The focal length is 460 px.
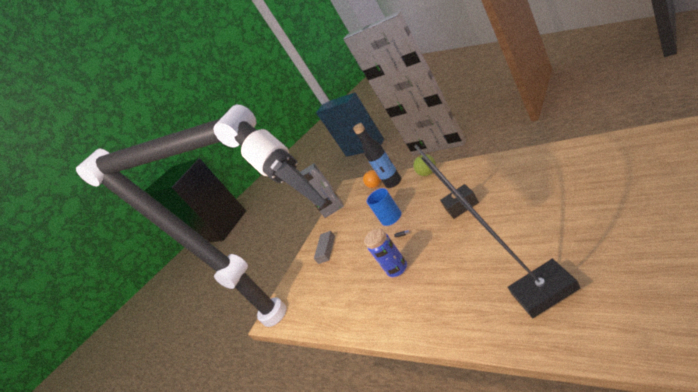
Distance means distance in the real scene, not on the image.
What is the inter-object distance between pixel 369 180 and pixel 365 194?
58 mm

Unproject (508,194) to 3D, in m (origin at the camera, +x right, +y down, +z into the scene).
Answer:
(0.401, -0.003, 1.165)

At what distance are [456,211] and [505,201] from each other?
12.4cm

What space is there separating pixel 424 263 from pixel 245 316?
6.381 feet

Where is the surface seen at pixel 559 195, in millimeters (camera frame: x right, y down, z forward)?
(487, -1, 1069)

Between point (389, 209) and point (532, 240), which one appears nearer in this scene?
point (532, 240)

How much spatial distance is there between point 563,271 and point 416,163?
609 mm

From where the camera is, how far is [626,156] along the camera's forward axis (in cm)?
104.8

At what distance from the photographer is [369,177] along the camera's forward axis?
1.510m

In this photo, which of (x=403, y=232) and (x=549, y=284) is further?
(x=403, y=232)

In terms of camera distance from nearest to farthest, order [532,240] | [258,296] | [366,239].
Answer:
[532,240] → [366,239] → [258,296]

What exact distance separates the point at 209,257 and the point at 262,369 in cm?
141.0

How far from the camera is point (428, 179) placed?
140.8 centimetres

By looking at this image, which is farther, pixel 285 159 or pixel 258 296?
pixel 258 296

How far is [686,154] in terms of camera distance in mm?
964

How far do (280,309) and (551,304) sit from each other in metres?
0.710

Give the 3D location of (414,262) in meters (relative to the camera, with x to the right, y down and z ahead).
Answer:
(0.164, 0.168, 1.165)

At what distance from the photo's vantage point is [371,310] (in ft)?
3.667

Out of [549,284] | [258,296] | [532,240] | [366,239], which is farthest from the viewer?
[258,296]

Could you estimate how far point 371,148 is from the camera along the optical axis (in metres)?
1.411

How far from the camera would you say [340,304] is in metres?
1.197

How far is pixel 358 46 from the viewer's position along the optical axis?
8.960 feet

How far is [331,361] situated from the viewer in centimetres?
216.5
